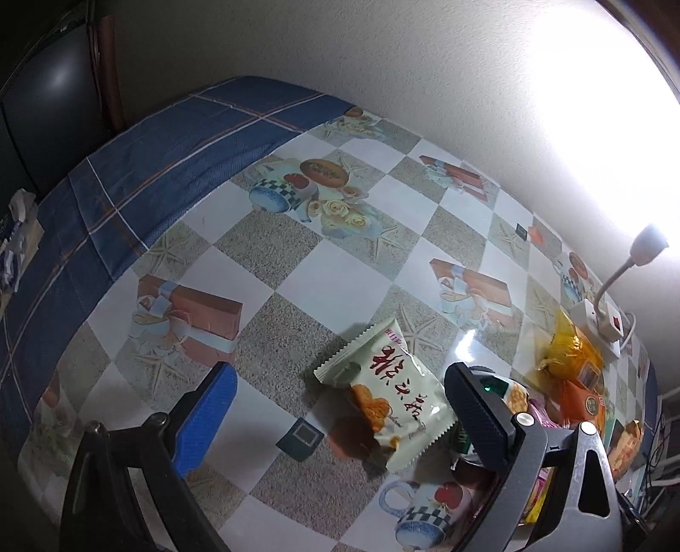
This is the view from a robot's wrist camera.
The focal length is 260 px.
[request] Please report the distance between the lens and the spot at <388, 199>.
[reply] The spot at <388, 199> sits about 24.2 cm away.
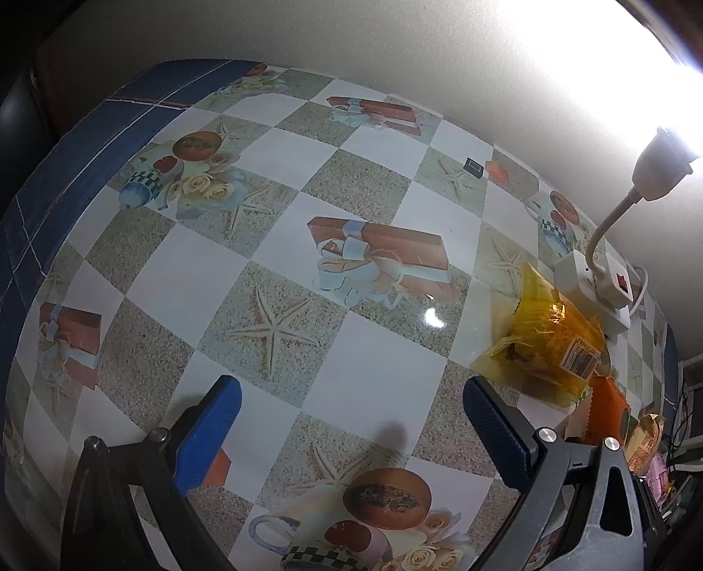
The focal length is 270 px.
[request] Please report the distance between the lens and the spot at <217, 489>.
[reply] The spot at <217, 489> sits about 10.4 cm away.
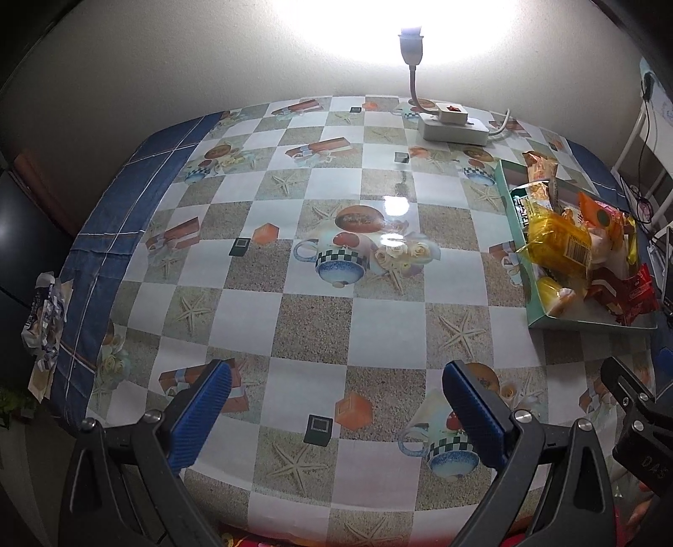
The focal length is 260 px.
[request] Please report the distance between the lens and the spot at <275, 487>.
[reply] The spot at <275, 487> sits about 16.0 cm away.
